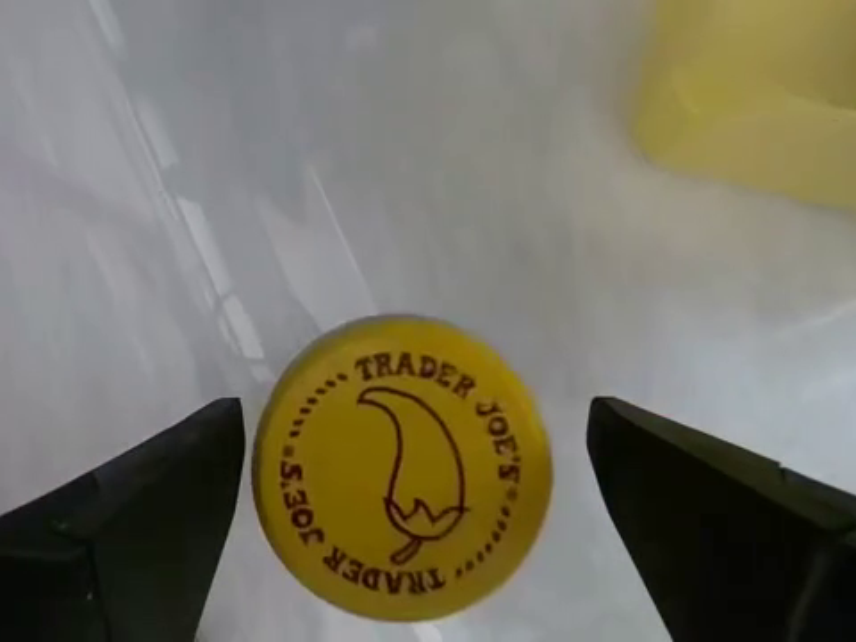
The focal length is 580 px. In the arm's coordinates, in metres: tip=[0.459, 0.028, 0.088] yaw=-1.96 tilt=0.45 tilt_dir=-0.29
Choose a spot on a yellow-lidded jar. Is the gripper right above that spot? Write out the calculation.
Yellow-lidded jar: at (403, 468)
Where the gripper would land: (423, 422)
Error right in the image ~ -0.003 m
Error up in the image ~ -0.005 m
Image right, in the arm's axes = (cos(yaw), sin(yaw)) = (cos(-1.96), sin(-1.96)) = (-0.379, -0.925)
Image up, in the arm's axes = (-sin(yaw), cos(yaw)) = (0.925, -0.379)
Move = error right * image right + error up * image up = -0.003 * (-0.379, -0.925) + (-0.005) * (0.925, -0.379) = (-0.003, 0.005) m
Target = tip + move = (0.459, 0.028) + (-0.003, 0.005) = (0.456, 0.033) m
Distance to move = sqrt((-0.003)**2 + 0.005**2) = 0.006 m
Lined up (within 0.02 m)? 0.006 < 0.02, so yes
